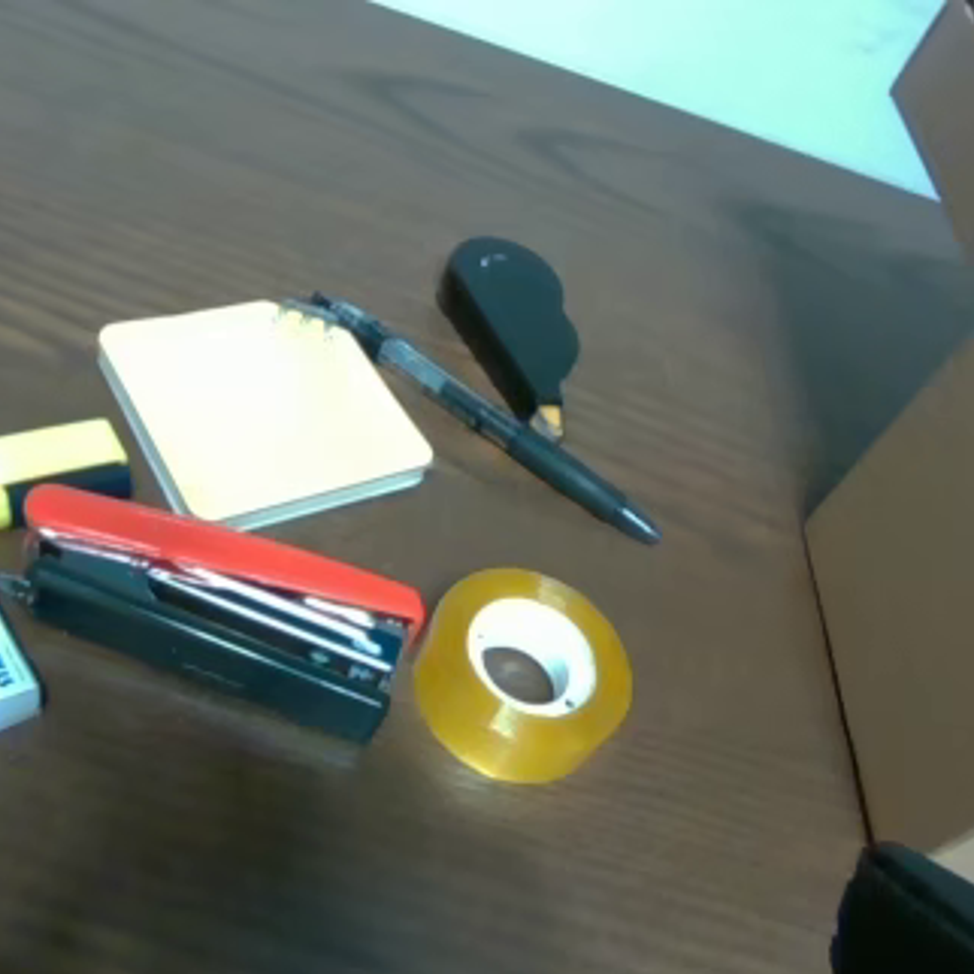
* **gripper opening for the tape roll:** 0.053 m
* **the yellow spiral-bound notebook at [273, 428]–the tape roll at [515, 618] distance:** 0.092 m
* **the red-and-black stapler longest visible dimension:** 0.094 m
* **grip width for the red-and-black stapler:** 0.038 m
* **farther one between the red-and-black stapler and the pen:** the pen
* **true distance the pen at [549, 464] to the red-and-black stapler at [246, 615]:** 0.127 m
